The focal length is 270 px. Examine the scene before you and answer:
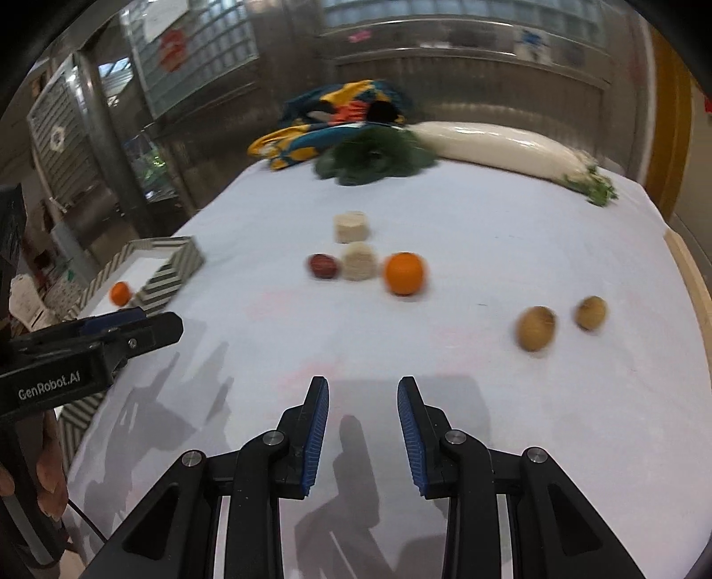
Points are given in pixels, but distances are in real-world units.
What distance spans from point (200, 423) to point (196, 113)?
3.344ft

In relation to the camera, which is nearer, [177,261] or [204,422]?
[204,422]

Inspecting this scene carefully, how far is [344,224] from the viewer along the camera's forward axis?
0.245m

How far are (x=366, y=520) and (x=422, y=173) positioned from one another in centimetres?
38.9

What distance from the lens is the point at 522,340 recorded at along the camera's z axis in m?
0.149

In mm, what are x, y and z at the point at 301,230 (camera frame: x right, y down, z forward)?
(-63, -95, 289)

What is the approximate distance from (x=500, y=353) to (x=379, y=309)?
0.293ft

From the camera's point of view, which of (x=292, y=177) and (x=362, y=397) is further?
(x=292, y=177)

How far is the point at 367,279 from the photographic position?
21.9 centimetres

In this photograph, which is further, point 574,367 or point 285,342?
point 285,342

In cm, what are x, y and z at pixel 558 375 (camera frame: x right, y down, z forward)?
(12.6, 3.7, 13.6)

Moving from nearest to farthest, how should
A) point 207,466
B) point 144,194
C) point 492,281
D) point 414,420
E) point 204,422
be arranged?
point 207,466 → point 414,420 → point 204,422 → point 492,281 → point 144,194

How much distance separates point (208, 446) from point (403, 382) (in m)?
0.133

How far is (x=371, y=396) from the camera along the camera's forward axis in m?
0.155

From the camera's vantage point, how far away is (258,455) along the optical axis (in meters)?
0.068

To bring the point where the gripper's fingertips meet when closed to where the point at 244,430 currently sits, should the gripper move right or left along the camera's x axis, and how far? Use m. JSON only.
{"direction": "left", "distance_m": 0.072}

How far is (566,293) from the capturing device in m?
0.173

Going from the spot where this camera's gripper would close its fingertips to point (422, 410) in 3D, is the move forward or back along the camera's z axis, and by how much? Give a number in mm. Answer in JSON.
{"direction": "back", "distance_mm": 36}

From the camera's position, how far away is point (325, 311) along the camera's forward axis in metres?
0.204

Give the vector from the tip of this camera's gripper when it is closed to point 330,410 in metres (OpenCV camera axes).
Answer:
(-0.017, 0.018, 0.024)

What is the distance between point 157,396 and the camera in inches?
6.93

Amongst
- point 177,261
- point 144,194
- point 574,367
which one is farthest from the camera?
point 144,194

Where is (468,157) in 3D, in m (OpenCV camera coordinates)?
(0.168, -0.242, 0.343)

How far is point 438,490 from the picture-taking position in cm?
6.4

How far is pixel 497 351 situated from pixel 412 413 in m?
0.095

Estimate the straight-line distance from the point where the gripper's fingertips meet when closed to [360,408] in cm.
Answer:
2.7

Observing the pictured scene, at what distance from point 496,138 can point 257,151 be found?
1.473 ft
